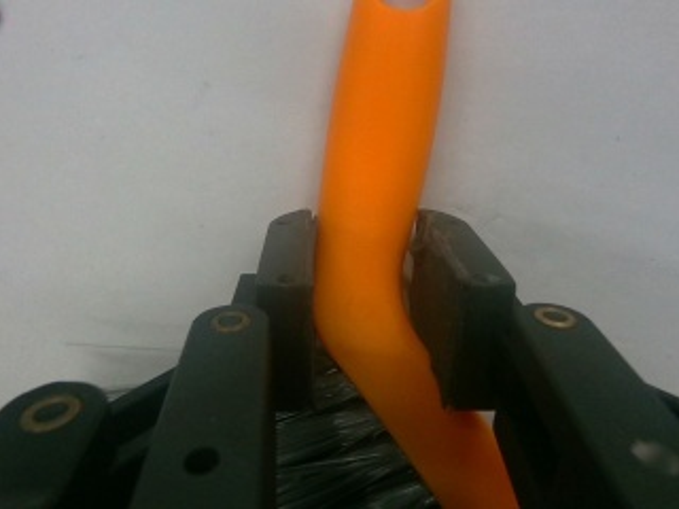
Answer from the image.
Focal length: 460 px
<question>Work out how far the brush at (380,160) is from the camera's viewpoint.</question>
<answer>Around 91 mm</answer>
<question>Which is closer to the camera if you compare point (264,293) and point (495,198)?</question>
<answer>Point (264,293)</answer>
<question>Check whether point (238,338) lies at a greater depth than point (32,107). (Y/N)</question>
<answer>N</answer>
